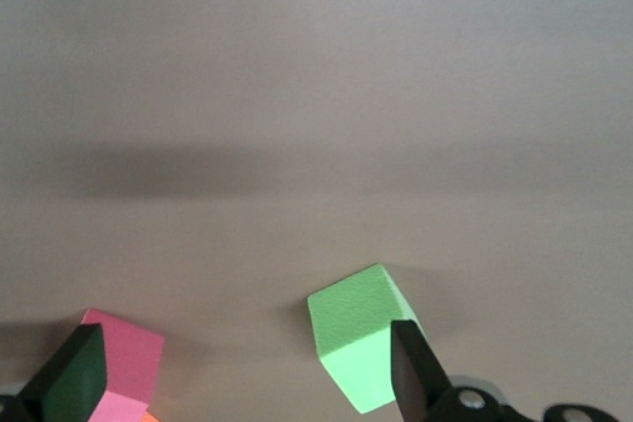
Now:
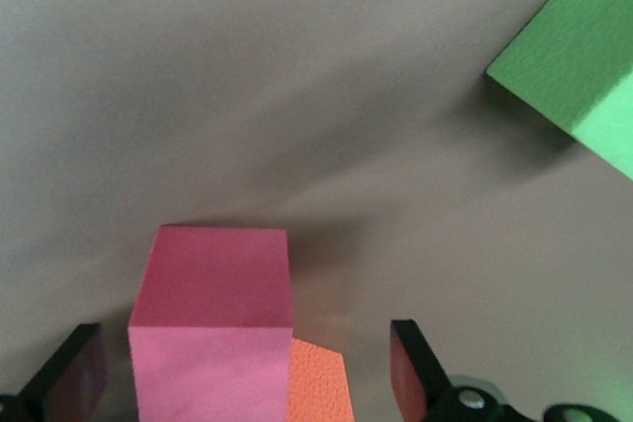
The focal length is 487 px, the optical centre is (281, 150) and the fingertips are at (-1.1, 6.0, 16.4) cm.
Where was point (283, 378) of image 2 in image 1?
out of view
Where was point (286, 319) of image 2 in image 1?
[147, 398]
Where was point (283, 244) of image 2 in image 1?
[160, 346]
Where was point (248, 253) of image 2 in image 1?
[138, 345]
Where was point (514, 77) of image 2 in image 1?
[315, 311]
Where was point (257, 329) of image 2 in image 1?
[128, 399]
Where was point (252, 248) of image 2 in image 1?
[141, 343]
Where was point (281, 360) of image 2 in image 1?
out of view
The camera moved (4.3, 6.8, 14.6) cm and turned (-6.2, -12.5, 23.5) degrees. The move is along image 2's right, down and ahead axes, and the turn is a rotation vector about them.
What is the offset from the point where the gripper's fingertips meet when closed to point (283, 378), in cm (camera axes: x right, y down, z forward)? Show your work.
In image 1: out of view, so can't triangulate
Depth: about 18.5 cm
Right of the camera = (x - centre x) * depth / focal length = (283 - 281) * 18.5 / 487 = 0.1 cm
Down from the camera = (y - centre y) * depth / focal length = (378 - 150) * 18.5 / 487 = 8.7 cm
Offset = (right, down, depth) - fingertips = (0.1, 8.7, 18.5) - (-1.1, 6.0, 16.4) = (1.2, 2.7, 2.1) cm
Between the fingers? no
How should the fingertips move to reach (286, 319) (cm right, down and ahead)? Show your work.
In image 1: (147, 398)
Lens distortion: small
Without the rotation = (147, 398) rotated by (6.2, 12.5, -23.5) degrees = (349, 343)
Parallax in x = 349 - 286 = 63 px
Pixels from centre = 349 - 281 = 68 px
Depth = (focal length * move right - pixels from centre * move ahead) / parallax = (487 * 4.3 - 68 * 14.6) / 63 = (2094.1 - 992.8) / 63 = 1101.3 / 63 = 17.5 cm
Right of the camera = (x - centre x) * depth / focal length = (286 - 281) * 17.5 / 487 = 0.2 cm
Down from the camera = (y - centre y) * depth / focal length = (319 - 150) * 17.5 / 487 = 6.1 cm
Offset = (right, down, depth) - fingertips = (0.2, 6.1, 17.5) - (-1.1, 6.0, 16.4) = (1.3, 0.1, 1.1) cm
Between the fingers? maybe
